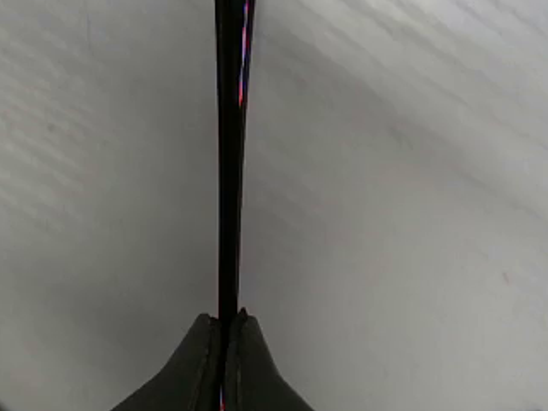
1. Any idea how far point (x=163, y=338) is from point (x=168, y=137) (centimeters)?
5
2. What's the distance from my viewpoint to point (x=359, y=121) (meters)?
0.15
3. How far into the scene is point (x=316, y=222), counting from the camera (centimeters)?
15
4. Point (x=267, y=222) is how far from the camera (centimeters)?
15
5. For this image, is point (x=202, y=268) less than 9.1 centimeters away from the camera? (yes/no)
No.
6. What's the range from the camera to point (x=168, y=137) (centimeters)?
14
